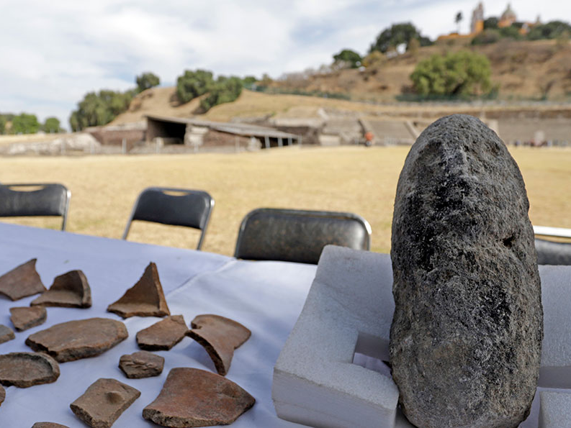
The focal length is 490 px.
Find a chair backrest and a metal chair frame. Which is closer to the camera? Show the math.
Chair backrest: pixel (298, 234), depth ≈ 187.6 cm
Metal chair frame: pixel (183, 190), depth ≈ 227.4 cm
Compare the depths: 187.6 < 227.4
Closer: chair backrest
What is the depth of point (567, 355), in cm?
97.0
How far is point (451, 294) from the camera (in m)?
0.849
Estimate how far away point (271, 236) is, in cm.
190.2
